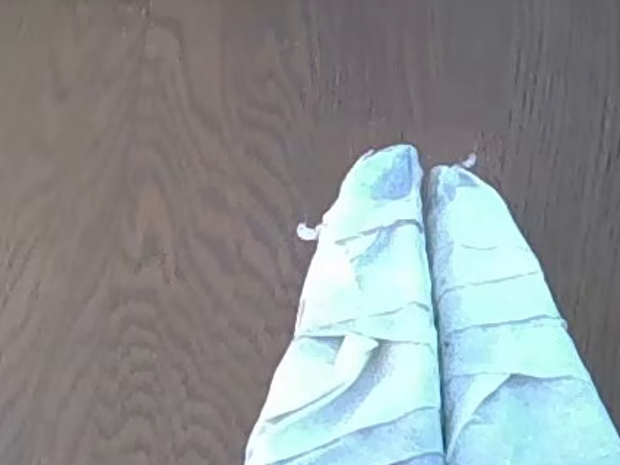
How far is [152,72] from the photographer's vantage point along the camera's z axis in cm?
68.3

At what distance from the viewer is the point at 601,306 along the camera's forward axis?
2.094 ft

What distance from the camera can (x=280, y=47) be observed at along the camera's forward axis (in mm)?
684

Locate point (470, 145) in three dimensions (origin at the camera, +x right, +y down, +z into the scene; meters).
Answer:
(0.112, -0.061, 0.664)

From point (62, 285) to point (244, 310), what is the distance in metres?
0.127

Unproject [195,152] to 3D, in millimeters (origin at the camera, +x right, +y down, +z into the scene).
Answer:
(-80, -56, 671)

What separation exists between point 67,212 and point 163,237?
7.0 centimetres

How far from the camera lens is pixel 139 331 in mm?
648

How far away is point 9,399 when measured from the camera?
0.641m

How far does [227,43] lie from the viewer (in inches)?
27.00

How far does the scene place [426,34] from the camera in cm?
68.1

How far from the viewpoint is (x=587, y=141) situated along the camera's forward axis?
0.661m

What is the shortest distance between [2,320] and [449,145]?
331 millimetres

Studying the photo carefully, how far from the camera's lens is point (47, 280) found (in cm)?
65.7

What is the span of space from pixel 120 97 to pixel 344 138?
16.3 centimetres

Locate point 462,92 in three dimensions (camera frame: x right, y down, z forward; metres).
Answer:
(0.109, -0.099, 0.671)
